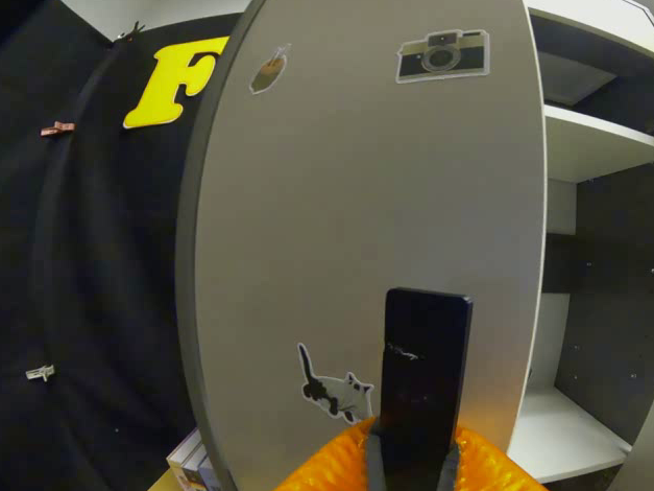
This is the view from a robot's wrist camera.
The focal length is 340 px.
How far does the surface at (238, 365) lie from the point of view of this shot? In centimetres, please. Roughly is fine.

25 cm from the camera.

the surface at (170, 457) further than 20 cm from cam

Yes.

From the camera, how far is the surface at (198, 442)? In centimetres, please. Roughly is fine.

Looks like 46 cm.

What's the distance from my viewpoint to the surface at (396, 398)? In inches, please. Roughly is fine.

Roughly 4 in from the viewpoint.

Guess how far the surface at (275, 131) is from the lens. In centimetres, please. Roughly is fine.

24 cm, roughly.

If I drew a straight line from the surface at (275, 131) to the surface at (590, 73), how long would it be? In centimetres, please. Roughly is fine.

It comes to 48 cm.

